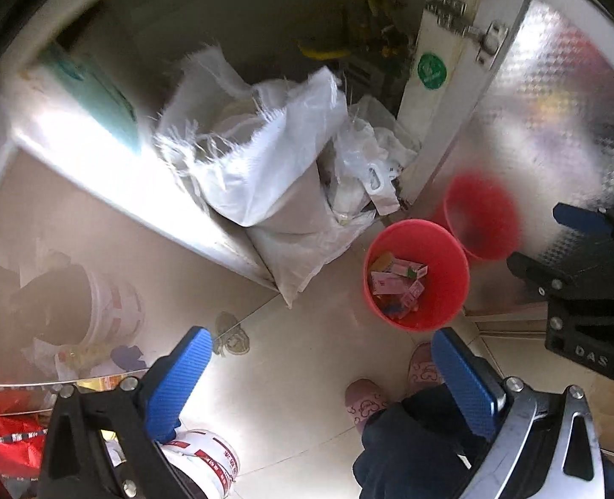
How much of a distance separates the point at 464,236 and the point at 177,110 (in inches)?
20.04

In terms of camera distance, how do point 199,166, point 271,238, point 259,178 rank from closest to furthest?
point 199,166, point 259,178, point 271,238

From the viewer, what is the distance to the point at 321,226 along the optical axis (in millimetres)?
578

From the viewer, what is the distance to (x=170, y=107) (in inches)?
9.21

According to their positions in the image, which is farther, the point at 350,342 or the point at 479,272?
the point at 350,342

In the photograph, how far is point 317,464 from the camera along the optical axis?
0.59 metres

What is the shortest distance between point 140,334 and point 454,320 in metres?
0.90

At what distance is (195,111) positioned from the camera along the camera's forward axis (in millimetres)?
249

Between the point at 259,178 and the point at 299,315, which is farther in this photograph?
the point at 299,315

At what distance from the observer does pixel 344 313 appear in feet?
2.28

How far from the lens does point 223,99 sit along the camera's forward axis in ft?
0.83

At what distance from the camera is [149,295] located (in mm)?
613

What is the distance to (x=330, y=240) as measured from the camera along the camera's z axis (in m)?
0.59

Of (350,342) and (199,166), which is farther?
(350,342)

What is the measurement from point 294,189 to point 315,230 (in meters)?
0.22

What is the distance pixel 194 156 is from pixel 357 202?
403 mm

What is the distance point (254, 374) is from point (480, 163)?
73.4cm

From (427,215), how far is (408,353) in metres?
0.39

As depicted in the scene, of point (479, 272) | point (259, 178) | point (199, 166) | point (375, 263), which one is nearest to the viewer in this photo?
point (199, 166)

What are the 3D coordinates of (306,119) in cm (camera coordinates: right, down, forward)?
(-0.1, -13.1, 23.9)

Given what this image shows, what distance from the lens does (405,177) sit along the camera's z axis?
482mm

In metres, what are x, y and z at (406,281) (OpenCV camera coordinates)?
(0.257, 0.082, 0.633)

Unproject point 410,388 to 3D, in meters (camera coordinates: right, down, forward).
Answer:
(0.289, 0.394, 0.618)
